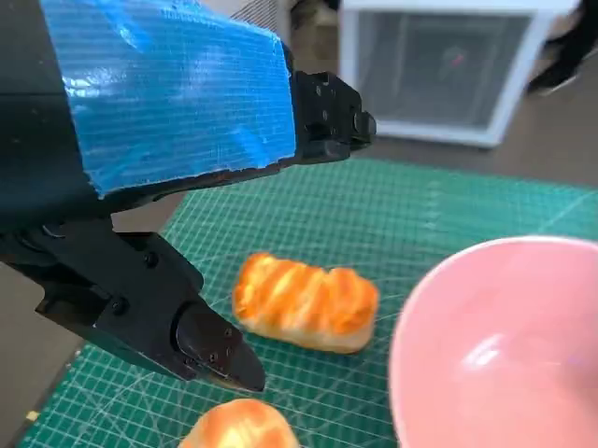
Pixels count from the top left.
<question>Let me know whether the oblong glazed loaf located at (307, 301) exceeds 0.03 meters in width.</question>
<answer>Yes</answer>
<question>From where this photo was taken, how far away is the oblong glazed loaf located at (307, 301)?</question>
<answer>0.264 meters from the camera.</answer>
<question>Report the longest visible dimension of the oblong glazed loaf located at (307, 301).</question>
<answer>I make the oblong glazed loaf located at (307, 301) about 0.107 meters.</answer>
